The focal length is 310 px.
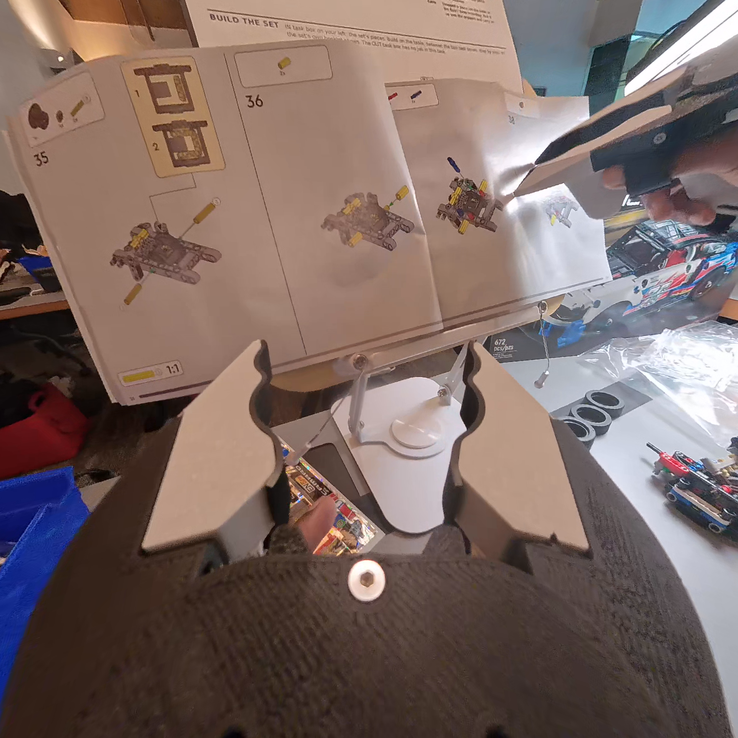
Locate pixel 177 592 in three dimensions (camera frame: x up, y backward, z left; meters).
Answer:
(-0.037, -0.052, 0.032)

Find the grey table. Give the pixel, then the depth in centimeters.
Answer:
(698,578), 23.7 centimeters

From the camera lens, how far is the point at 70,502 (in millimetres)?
229

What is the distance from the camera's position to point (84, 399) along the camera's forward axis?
180.1 cm

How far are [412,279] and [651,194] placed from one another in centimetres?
20.3

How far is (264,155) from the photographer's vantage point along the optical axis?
19.7cm

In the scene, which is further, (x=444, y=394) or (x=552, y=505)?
(x=444, y=394)

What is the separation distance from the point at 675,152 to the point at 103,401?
236.2 cm

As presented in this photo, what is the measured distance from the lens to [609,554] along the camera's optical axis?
0.058m

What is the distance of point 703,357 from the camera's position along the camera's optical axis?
41.0 cm

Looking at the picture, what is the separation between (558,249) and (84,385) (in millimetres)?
2547

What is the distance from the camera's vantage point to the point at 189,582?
53mm

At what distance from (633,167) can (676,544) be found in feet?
0.981

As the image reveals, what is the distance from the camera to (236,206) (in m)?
0.195

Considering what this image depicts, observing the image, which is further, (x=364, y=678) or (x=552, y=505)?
(x=552, y=505)

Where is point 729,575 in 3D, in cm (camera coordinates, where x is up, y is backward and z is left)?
(-15.9, -23.8, -27.8)

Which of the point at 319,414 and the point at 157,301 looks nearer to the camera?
the point at 157,301

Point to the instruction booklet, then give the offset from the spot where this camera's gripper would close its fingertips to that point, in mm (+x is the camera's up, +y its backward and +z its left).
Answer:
(247, 207), offset (88, -44, 77)

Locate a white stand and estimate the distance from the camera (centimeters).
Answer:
(403, 471), 33.8 centimeters

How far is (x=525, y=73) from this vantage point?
4.156 metres
